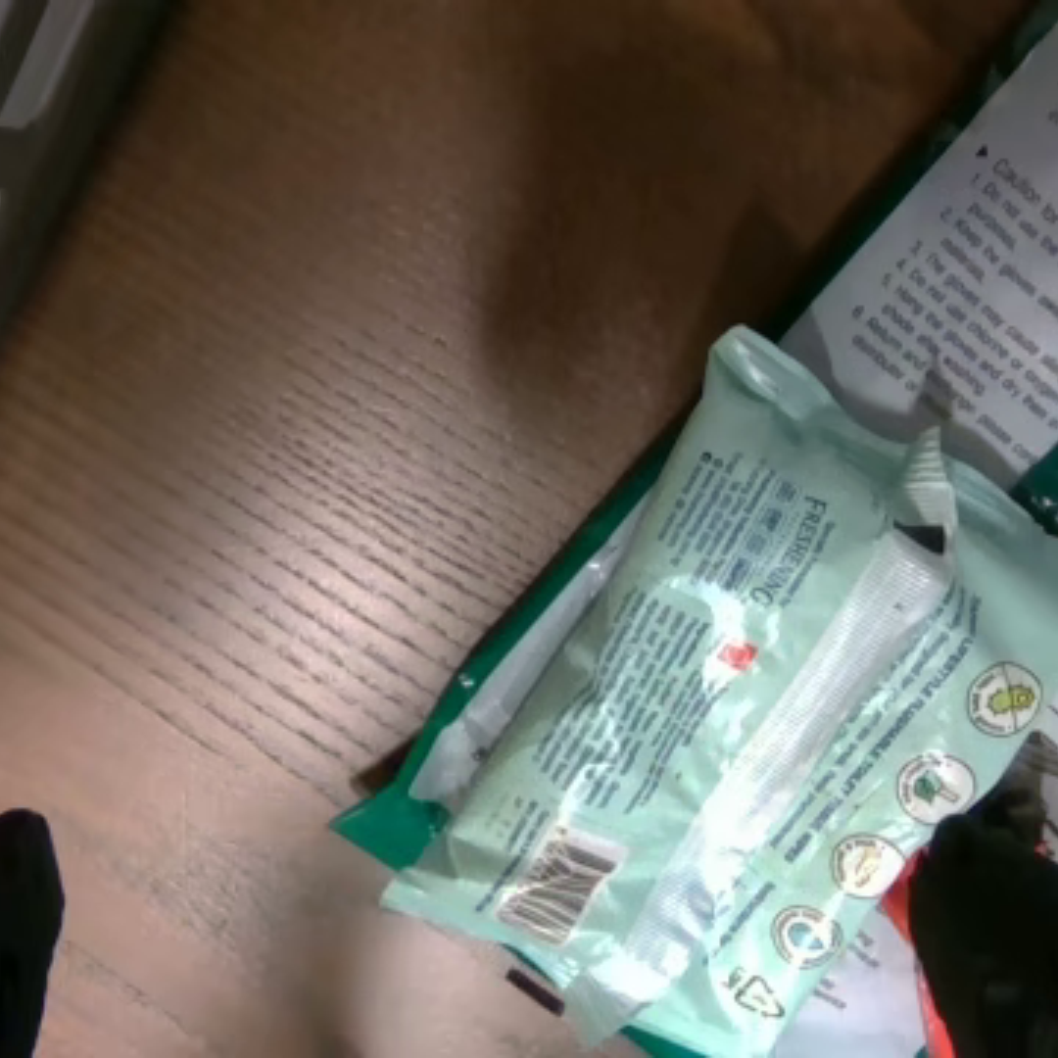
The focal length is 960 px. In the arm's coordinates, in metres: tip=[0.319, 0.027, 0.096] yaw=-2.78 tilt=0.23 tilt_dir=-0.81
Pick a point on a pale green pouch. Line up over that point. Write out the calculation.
Pale green pouch: pixel (786, 700)
Spot straight below the gripper: (519, 566)
Gap right in the image ≈ 0.048 m
Gap up in the image ≈ -0.012 m
Image right, in the arm's axes = (cos(yaw), sin(yaw)) = (cos(-2.78), sin(-2.78)) = (-0.935, -0.354)
Image up, in the arm's axes = (-sin(yaw), cos(yaw)) = (0.354, -0.935)
Move = gap right × image right + gap up × image up = 0.048 × (-0.935, -0.354) + (-0.012) × (0.354, -0.935) = (-0.049, -0.006) m
New position = tip + move = (0.319, 0.027) + (-0.049, -0.006) = (0.270, 0.021) m
Length of the move = √((-0.049)² + (-0.006)²) = 0.049 m
Lined up before the move (within 0.02 m)? 0.049 ≥ 0.02, so no
